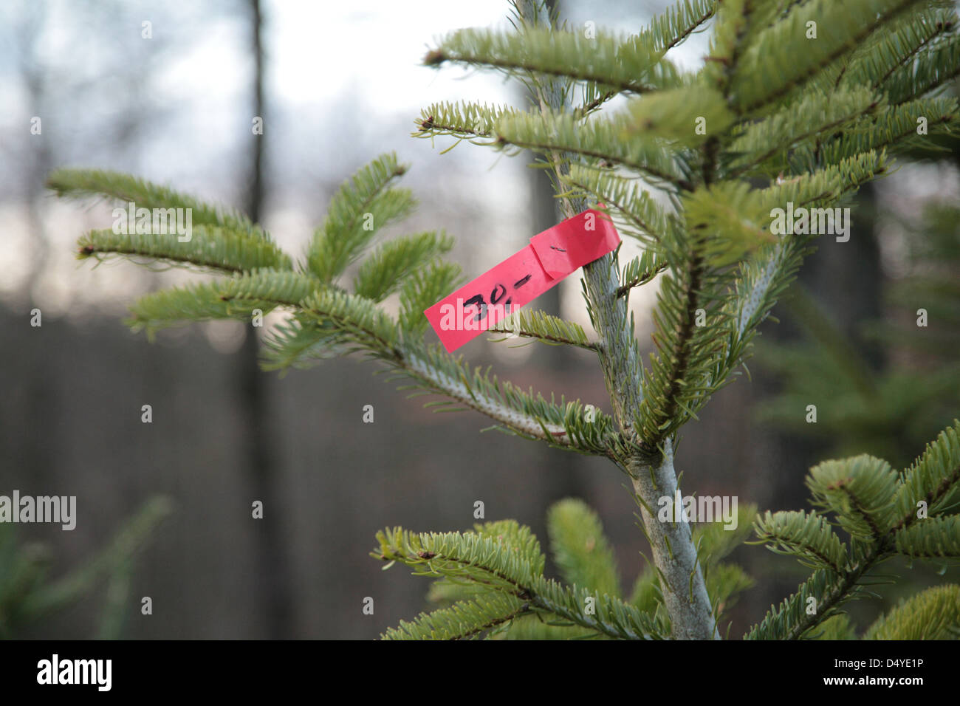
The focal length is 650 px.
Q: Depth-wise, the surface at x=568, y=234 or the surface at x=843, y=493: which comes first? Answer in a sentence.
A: Of the surface at x=568, y=234 and the surface at x=843, y=493, nearest the camera position is the surface at x=843, y=493.
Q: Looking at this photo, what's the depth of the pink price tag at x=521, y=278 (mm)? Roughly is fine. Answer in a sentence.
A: Along the camera's viewing axis, the pink price tag at x=521, y=278 is 352 mm out.
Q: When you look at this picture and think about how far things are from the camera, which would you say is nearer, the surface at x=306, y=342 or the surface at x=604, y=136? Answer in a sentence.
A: From the camera's viewpoint, the closer of the surface at x=306, y=342 and the surface at x=604, y=136 is the surface at x=604, y=136.
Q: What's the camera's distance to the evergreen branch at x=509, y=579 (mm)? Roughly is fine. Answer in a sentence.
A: Relative to the camera, the evergreen branch at x=509, y=579 sits at a depth of 344 mm.
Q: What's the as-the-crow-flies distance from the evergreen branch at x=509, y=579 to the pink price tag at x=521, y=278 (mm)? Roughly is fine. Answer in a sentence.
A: As the crow flies, the evergreen branch at x=509, y=579 to the pink price tag at x=521, y=278 is 161 mm.
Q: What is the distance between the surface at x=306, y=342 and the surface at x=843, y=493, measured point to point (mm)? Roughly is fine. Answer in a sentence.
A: The surface at x=843, y=493 lies at a distance from the surface at x=306, y=342 of about 293 mm.
